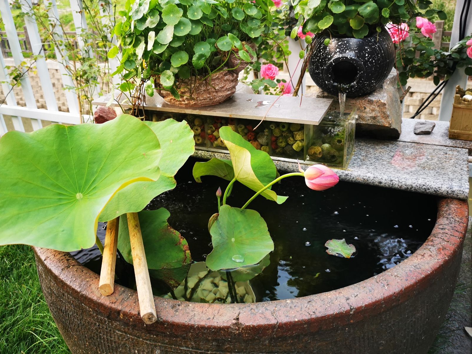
the rough rock at [375, 111] compared to the wooden stick at [141, 270], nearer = The wooden stick
farther one between the black speckled vase at [352, 63] and the spot at [39, 220] = The black speckled vase at [352, 63]
depth reading for the spot at [61, 230] = 0.89 meters
the green leaf at [57, 182] distance from viewpoint = 0.97 meters
the terracotta planter at [203, 90] depth value = 1.33 meters
camera range to the spot at [337, 52] = 1.31 meters
depth at the granite slab at [398, 166] = 1.25 meters
Euclidean the black speckled vase at [352, 63]–the granite slab at [398, 166] = 0.25 meters
